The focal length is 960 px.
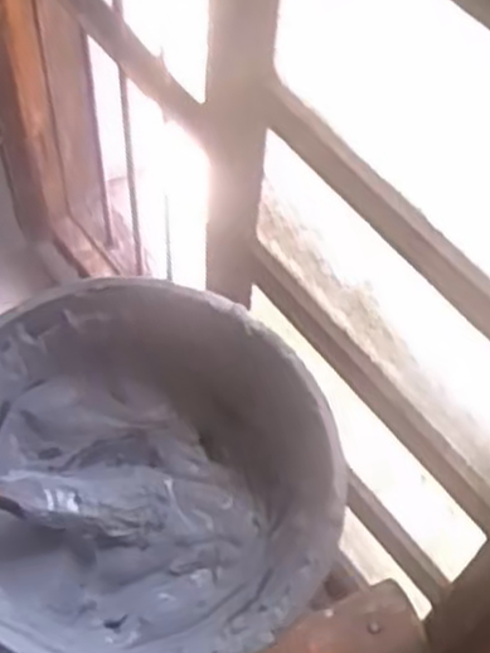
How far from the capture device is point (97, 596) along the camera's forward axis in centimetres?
47.3

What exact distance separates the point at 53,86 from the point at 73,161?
0.141 metres

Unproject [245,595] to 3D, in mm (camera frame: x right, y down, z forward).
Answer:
(0, 131, 470)

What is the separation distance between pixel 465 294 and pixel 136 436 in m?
0.265

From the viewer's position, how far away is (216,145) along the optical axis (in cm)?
102.2

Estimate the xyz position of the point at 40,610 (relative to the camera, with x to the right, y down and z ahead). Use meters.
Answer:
(-0.097, 0.135, 0.455)

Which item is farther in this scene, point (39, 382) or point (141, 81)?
point (141, 81)

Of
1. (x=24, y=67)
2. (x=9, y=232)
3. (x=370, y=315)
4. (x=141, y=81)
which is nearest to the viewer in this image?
(x=370, y=315)

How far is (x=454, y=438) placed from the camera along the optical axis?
79.7 centimetres

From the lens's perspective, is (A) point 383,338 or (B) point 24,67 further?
(B) point 24,67

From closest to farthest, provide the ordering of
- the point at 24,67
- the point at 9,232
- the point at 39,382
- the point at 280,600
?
the point at 280,600 < the point at 39,382 < the point at 24,67 < the point at 9,232

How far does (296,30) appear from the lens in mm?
724

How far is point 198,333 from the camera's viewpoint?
0.510 m

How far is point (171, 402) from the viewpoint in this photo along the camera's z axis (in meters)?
0.525

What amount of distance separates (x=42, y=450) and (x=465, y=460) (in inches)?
16.02

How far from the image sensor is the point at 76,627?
0.457m

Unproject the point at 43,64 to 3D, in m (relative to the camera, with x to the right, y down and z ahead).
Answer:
(-0.267, -0.347, 1.261)

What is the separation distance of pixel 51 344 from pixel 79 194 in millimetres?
993

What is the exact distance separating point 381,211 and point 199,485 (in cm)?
27.3

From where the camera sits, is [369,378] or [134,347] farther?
[369,378]

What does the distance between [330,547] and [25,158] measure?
974 millimetres

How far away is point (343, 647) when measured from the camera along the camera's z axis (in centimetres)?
92.9

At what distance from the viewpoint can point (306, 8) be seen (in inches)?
27.68
